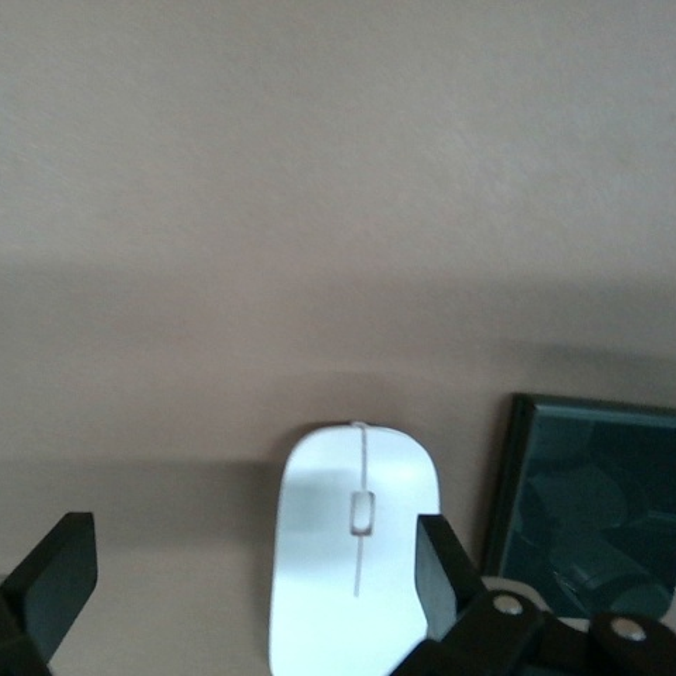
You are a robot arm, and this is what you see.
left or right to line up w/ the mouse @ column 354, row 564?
right
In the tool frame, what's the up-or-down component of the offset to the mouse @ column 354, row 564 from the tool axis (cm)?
1.5 down
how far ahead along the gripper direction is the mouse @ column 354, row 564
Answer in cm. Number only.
2.0
